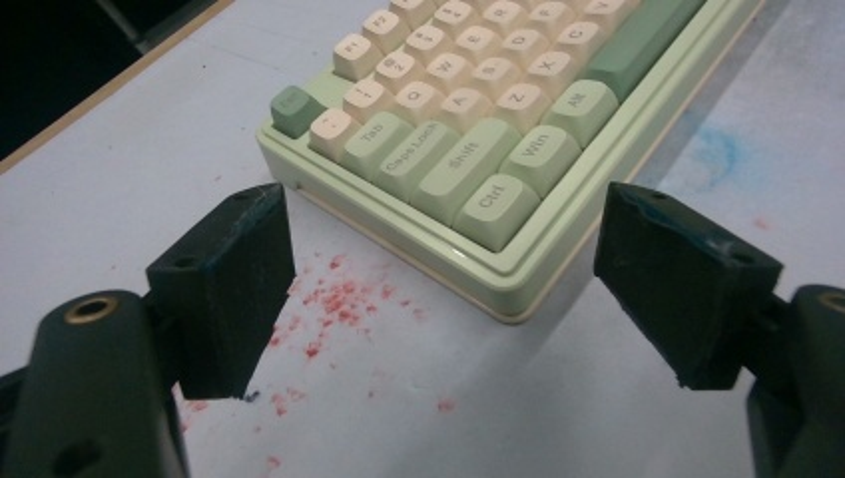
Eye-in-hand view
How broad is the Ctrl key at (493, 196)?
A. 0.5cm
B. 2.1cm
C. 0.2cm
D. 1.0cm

B. 2.1cm

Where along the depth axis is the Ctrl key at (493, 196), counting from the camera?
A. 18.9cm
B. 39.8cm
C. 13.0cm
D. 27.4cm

C. 13.0cm

